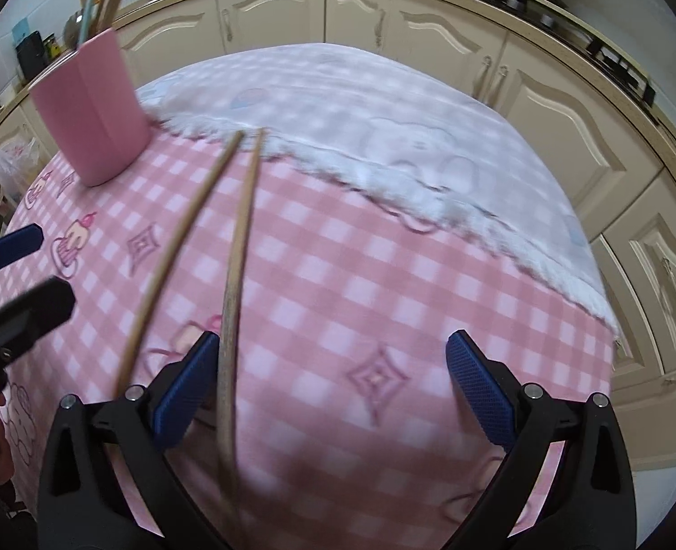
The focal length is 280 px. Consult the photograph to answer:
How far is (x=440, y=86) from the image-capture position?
20.7cm

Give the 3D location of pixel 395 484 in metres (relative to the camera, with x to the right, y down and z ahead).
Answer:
(0.023, 0.088, 0.089)

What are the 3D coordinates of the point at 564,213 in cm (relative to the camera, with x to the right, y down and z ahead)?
(16.7, -4.2, 14.9)

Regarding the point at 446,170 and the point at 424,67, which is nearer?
the point at 446,170

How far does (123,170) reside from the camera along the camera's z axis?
6.21 inches

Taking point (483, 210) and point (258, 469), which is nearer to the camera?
point (258, 469)

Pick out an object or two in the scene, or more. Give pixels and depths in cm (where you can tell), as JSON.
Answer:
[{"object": "cup", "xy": [91, 119]}, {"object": "table", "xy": [334, 258], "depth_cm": 13.2}]

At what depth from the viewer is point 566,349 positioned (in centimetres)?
11.3

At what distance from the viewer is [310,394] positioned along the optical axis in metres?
0.11

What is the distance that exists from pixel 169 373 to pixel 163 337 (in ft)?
0.14

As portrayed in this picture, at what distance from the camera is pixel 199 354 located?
0.09 m

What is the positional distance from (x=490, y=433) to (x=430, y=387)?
4.0cm

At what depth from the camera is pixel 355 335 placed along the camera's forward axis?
0.12m

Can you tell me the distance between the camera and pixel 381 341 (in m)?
0.12

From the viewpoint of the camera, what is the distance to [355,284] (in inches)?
5.01

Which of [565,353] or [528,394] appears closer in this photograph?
[528,394]

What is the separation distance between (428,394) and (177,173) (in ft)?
0.63

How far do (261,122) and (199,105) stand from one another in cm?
7.7
